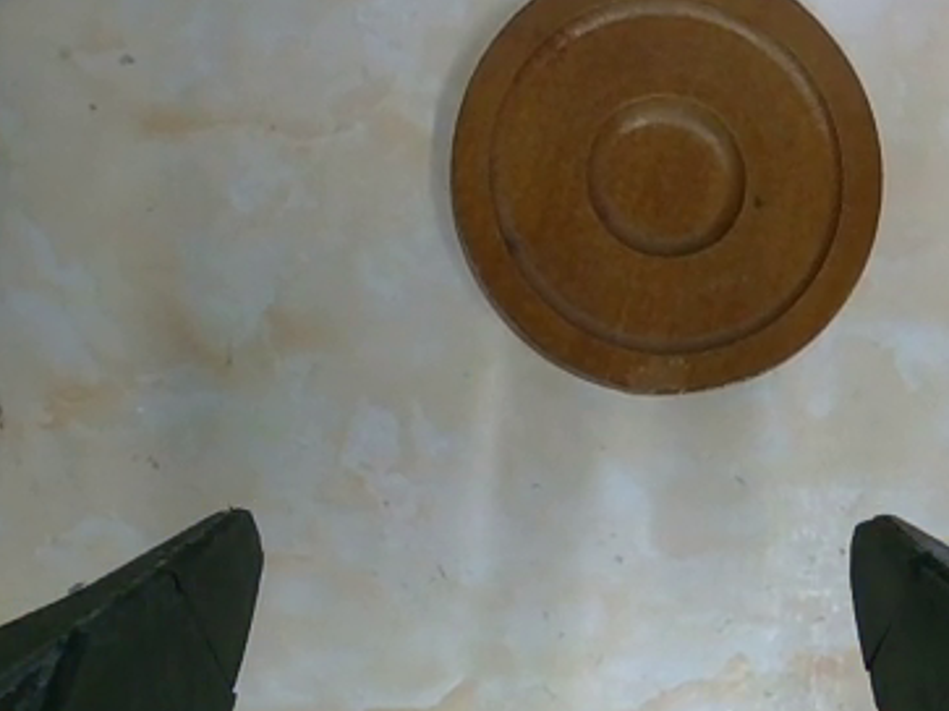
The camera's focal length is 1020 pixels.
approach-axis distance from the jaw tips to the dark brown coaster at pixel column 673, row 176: 13cm
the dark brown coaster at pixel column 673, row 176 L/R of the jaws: right
